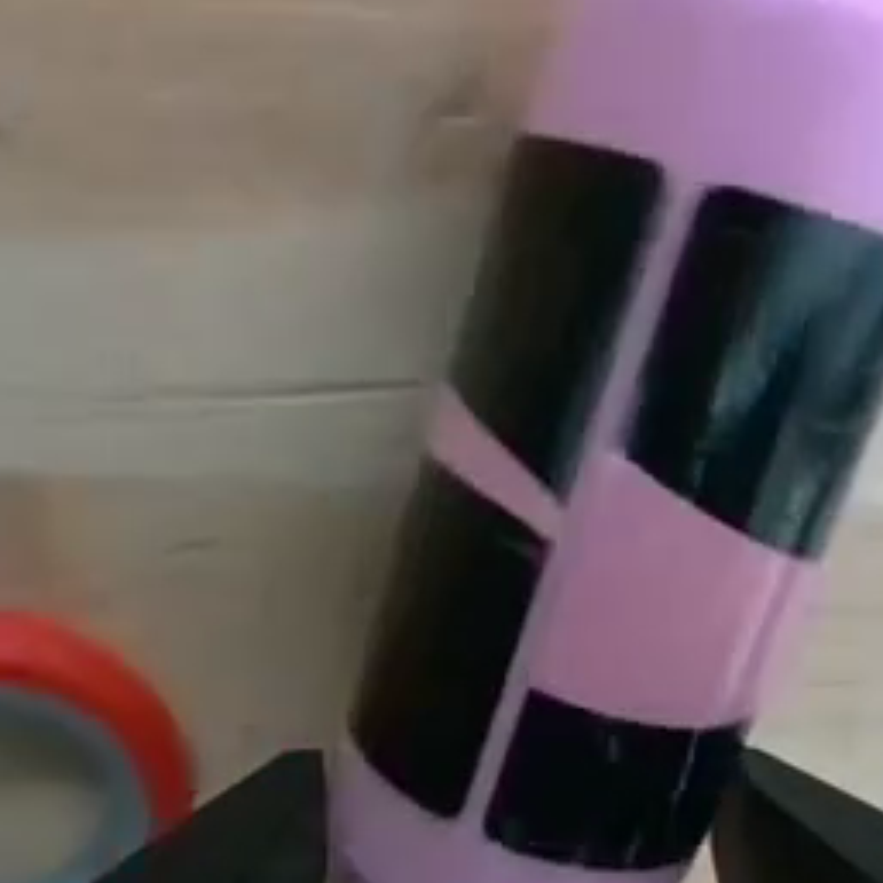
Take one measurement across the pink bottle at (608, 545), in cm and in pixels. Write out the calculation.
True span: about 3.3 cm
Endpoints: (421, 478), (806, 617)
Apparent span = sqrt((806 - 421)^2 + (617 - 478)^2) = 409 px
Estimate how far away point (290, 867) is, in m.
0.08
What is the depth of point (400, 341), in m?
0.11
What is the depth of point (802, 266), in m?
0.07
